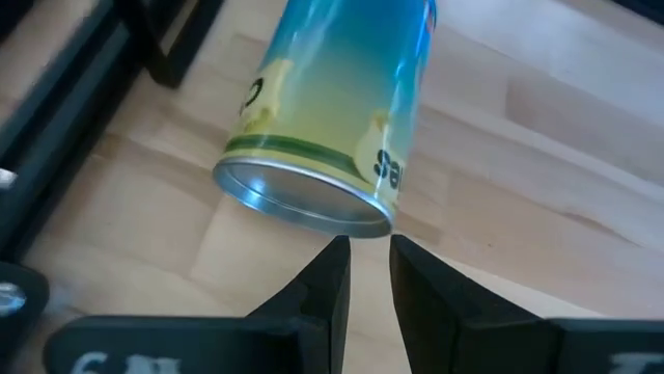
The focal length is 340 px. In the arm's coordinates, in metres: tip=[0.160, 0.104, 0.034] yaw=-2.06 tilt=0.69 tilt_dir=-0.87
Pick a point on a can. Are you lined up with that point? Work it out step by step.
Can: at (309, 166)
Going straight down, the gripper lands at: (324, 261)
Gap right in the image ~ -0.022 m
Gap up in the image ~ 0.021 m
Image right, in the arm's axes = (cos(yaw), sin(yaw)) = (cos(-2.06), sin(-2.06)) = (-0.470, -0.883)
Image up, in the arm's axes = (-sin(yaw), cos(yaw)) = (0.883, -0.470)
Move = gap right * image right + gap up * image up = -0.022 * (-0.470, -0.883) + 0.021 * (0.883, -0.470) = (0.029, 0.010) m
Goal = tip + move = (0.160, 0.104) + (0.029, 0.010) = (0.189, 0.114) m
Distance to move = sqrt(0.029**2 + 0.010**2) = 0.031 m
Lined up (within 0.02 m)? 0.031 >= 0.02, so no
